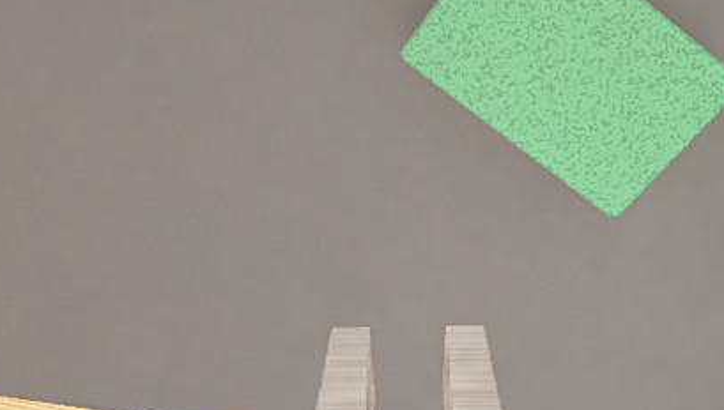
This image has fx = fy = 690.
the sponge located at column 569, row 60 depth from viewpoint: 19.9cm
straight-line distance point column 41, row 380 to the sponge located at column 569, row 60: 25.8cm
sensor-to-point column 41, row 380 distance: 31.3cm
point column 408, row 246 camera depth: 25.9cm
sensor-to-point column 317, row 128 distance: 24.8cm
distance camera to point column 170, row 329: 29.1cm
camera-to-point column 292, row 250 distance: 26.8cm
sensor-to-point column 362, row 225 distance: 25.9cm
